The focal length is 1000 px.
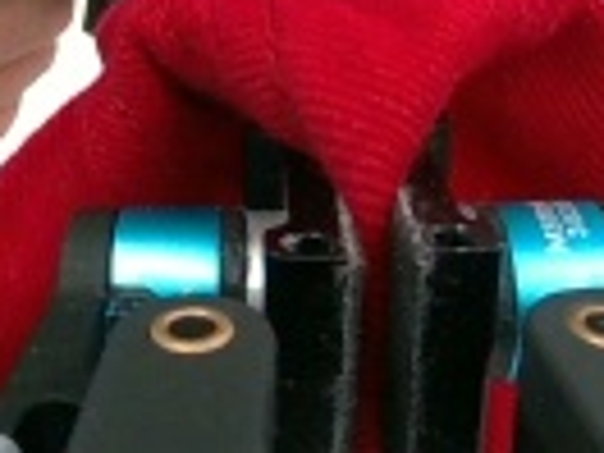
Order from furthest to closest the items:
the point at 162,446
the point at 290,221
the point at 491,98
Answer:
the point at 491,98, the point at 290,221, the point at 162,446

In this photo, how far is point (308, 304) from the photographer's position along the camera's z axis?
0.272 feet

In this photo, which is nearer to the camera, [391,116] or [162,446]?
[162,446]

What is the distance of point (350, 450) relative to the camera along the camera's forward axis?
9.0 centimetres

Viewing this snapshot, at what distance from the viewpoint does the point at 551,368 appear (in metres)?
0.069

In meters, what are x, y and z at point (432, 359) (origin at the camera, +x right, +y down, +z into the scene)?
(0.011, 0.011, 0.087)

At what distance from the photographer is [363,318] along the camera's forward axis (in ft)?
0.308

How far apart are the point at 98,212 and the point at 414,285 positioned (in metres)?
0.028

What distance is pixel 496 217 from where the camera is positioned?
89mm

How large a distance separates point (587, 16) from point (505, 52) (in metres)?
0.012

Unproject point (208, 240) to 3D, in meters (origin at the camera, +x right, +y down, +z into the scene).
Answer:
(-0.008, 0.001, 0.084)

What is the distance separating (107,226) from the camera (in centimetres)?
8.6

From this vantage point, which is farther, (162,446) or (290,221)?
(290,221)

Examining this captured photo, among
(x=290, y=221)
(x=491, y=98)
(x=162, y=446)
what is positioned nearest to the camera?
(x=162, y=446)

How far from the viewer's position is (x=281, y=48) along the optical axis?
0.291ft

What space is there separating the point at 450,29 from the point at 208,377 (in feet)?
0.150

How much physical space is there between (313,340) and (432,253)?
0.040 feet

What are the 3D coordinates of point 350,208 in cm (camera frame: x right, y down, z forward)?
(0.4, -0.2, 9.0)

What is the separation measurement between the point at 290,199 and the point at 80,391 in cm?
2.9

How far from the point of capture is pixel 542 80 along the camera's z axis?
0.383 feet

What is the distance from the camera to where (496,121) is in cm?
12.3
